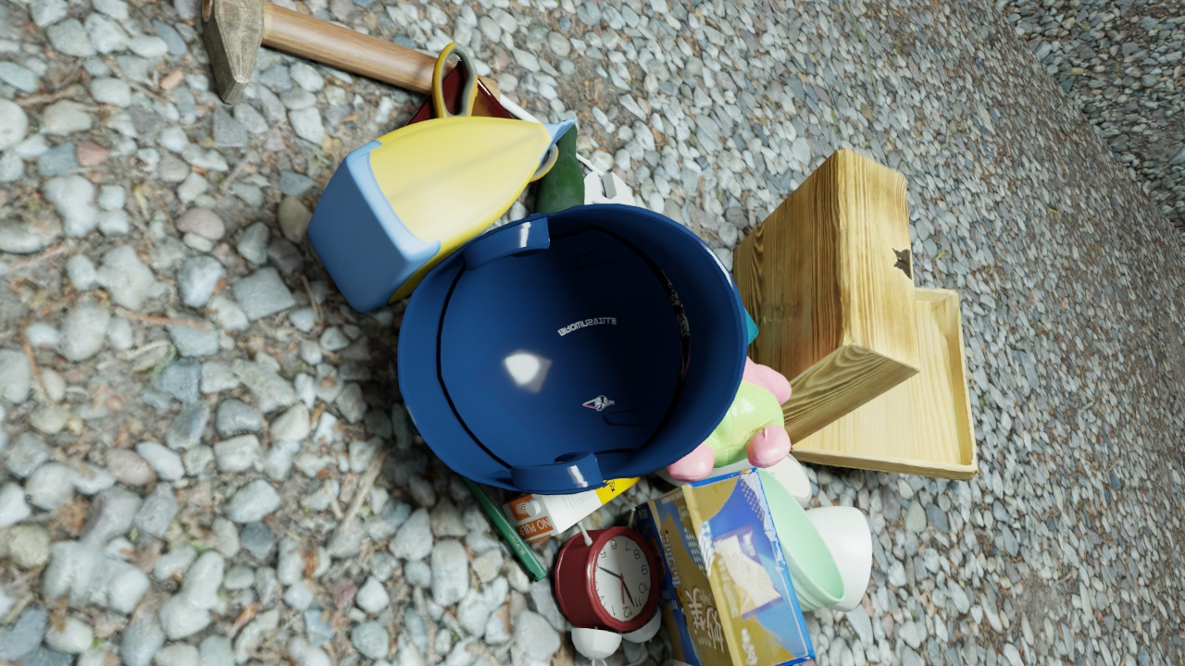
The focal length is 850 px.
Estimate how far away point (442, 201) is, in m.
0.677
